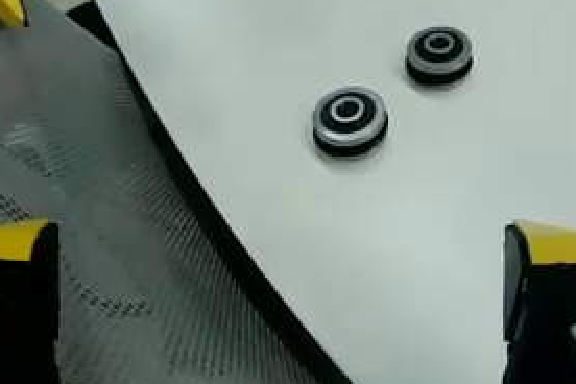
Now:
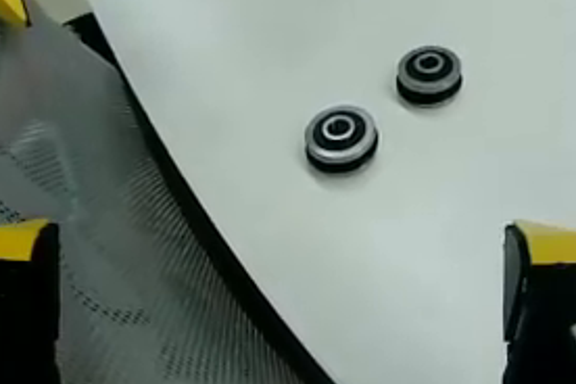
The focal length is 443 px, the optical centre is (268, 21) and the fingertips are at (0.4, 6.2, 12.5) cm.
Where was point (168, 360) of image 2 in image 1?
[171, 354]
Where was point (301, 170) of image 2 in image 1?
[308, 153]
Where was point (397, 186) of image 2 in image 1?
[406, 171]
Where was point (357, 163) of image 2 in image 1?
[366, 146]
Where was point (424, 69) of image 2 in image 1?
[434, 50]
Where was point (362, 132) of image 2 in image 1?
[371, 114]
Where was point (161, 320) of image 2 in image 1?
[164, 312]
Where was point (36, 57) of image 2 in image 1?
[34, 48]
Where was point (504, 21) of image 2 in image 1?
[512, 3]
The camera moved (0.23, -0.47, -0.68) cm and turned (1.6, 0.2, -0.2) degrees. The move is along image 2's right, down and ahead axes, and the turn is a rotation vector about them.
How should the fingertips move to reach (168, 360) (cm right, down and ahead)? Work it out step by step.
Match in image 1: (171, 354)
Lens distortion: too large to triangulate
Depth by eye ~ 15.1 cm
Right of the camera ~ -4.5 cm
Down from the camera ~ 15.1 cm
Offset = (right, down, depth) - fingertips = (-4.5, 15.1, 15.1) - (0.4, 6.2, 12.5) = (-4.9, 8.9, 2.6) cm
Between the fingers? no
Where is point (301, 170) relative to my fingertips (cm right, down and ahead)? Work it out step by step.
Match in image 1: (308, 153)
Lens distortion: small
Without the rotation = (308, 153) rotated by (-1.6, -0.2, 0.2) degrees = (306, 167)
Parallax in x = 306 - 301 = 5 px, too small to triangulate
Depth by eye ~ 25.5 cm
Right of the camera ~ 2.0 cm
Down from the camera ~ 8.9 cm
Offset = (right, down, depth) - fingertips = (2.0, 8.9, 25.5) - (0.4, 6.2, 12.5) = (1.6, 2.7, 13.0) cm
Between the fingers? no
